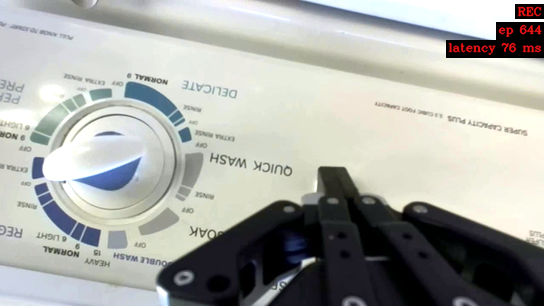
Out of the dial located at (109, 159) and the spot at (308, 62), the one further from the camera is the spot at (308, 62).
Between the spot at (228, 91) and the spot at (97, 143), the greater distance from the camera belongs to the spot at (228, 91).
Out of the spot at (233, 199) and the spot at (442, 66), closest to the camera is the spot at (233, 199).
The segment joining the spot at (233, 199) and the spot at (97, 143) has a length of seven centimetres.
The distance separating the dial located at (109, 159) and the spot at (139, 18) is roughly eleven centimetres.
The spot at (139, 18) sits twenty-one centimetres from the camera.
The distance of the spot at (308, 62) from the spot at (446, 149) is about eleven centimetres.
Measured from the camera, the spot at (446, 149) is nineteen centimetres away.
